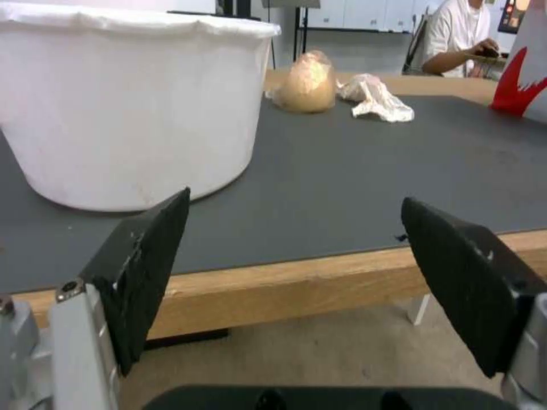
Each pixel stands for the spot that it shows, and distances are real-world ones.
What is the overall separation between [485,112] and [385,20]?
2.835 metres

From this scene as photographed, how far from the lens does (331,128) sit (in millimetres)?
367

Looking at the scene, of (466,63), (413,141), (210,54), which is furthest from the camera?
(466,63)

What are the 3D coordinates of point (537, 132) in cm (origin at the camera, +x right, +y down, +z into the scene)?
(40.3, -8.3, 41.5)

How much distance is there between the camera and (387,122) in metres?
0.405

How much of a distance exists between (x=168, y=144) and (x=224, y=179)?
0.053 m

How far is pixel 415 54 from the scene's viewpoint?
2142mm

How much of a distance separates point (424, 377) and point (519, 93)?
829 mm

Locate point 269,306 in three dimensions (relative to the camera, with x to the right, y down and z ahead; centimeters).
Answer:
(-0.2, 4.7, 17.1)

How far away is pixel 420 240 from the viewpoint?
4.37 inches

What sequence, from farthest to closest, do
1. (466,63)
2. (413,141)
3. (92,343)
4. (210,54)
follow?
(466,63)
(413,141)
(210,54)
(92,343)

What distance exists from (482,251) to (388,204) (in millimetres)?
150

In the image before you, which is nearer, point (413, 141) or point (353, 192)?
point (353, 192)

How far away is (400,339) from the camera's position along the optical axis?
1135 millimetres

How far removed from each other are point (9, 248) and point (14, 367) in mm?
135

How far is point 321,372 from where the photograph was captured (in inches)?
39.76

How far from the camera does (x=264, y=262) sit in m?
0.171

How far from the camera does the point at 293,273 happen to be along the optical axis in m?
0.169

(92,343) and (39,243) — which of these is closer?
(92,343)

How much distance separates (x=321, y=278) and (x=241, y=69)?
4.59 inches

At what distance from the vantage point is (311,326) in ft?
3.808

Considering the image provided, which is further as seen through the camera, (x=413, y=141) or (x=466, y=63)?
(x=466, y=63)

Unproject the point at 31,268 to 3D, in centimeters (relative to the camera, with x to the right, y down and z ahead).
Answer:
(-13.6, 2.7, 15.3)
